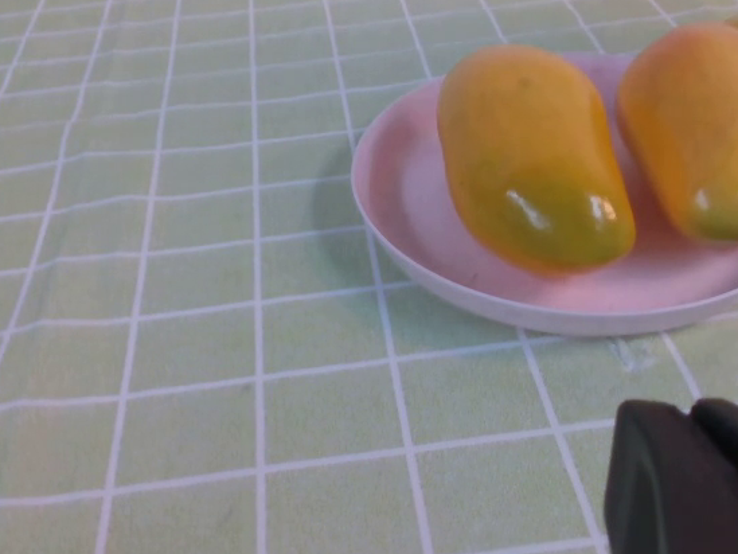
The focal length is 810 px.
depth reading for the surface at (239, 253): 35 cm
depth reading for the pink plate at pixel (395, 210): 35 cm
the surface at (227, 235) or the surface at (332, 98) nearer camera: The surface at (227, 235)
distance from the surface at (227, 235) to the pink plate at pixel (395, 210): 7 cm
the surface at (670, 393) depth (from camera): 27 cm
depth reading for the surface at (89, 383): 30 cm
